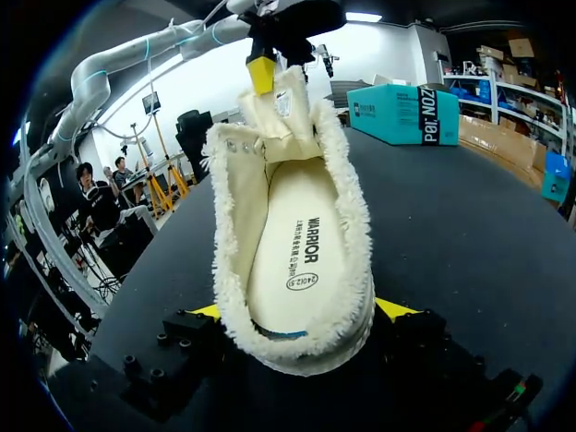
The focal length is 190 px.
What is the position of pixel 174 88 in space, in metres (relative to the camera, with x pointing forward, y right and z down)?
(2.512, -2.090, -2.345)

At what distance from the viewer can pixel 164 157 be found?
9.721 ft

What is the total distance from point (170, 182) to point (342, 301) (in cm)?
365.8

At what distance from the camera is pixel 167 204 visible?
9.334 feet

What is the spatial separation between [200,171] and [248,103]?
1992 millimetres

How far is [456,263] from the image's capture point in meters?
0.10

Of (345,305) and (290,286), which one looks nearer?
(345,305)

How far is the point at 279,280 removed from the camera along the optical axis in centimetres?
9.6

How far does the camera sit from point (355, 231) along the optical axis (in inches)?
3.03

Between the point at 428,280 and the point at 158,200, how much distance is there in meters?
3.64

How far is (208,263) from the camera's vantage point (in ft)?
0.55

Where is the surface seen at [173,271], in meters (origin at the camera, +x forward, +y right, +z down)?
(0.168, -0.119, 0.055)

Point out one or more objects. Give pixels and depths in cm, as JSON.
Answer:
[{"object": "insole", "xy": [298, 258], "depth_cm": 10.5}]

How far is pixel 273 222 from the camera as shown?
0.13m

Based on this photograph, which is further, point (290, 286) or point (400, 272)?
point (400, 272)

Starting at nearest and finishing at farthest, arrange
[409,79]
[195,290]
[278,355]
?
[278,355]
[195,290]
[409,79]

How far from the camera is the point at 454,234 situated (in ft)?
0.41

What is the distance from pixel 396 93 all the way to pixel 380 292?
1.345 feet
